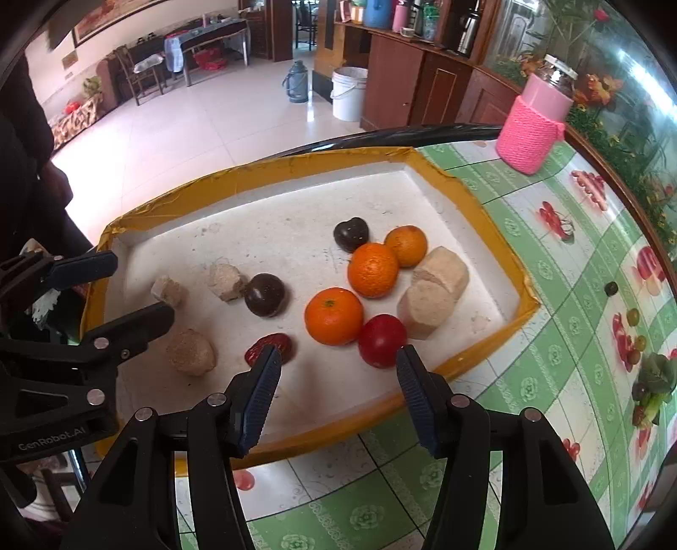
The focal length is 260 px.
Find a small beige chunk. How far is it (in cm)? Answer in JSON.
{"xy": [169, 289], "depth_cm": 15.2}
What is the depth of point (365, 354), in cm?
14.2
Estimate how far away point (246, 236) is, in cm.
19.4
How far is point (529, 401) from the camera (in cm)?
14.5
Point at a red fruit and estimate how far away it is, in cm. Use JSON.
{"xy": [381, 339], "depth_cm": 13.9}
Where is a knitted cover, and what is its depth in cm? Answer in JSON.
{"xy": [533, 130], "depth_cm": 21.5}
